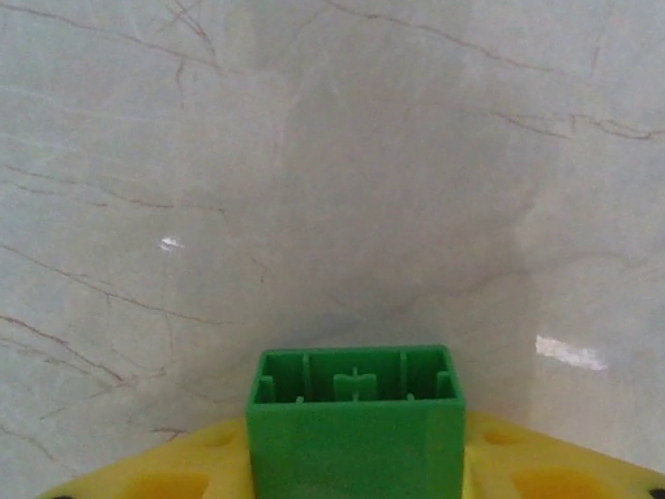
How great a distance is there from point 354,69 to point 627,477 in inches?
2.56

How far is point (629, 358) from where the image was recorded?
8.4cm

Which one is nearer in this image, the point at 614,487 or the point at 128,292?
the point at 614,487

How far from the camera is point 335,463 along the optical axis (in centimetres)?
7.4

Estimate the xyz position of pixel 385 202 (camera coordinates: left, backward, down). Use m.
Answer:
(-0.008, -0.076, -0.007)

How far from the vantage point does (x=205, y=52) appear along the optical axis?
7.0 cm

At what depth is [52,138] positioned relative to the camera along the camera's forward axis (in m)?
0.075

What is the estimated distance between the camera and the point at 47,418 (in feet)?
0.304

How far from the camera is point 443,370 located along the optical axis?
8.0 centimetres

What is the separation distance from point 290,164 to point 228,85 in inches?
0.54

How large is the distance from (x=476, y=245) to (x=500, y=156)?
0.014 meters

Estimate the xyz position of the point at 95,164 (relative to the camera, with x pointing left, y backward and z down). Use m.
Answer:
(0.035, -0.076, -0.012)

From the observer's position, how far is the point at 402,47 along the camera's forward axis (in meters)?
0.068

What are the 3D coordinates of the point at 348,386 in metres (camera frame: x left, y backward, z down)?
(-0.003, -0.078, 0.021)

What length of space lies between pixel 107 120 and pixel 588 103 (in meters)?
0.068

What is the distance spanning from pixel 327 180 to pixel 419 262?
0.019 metres

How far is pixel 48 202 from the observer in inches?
3.09

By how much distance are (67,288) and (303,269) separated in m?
0.038

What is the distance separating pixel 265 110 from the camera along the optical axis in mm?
72
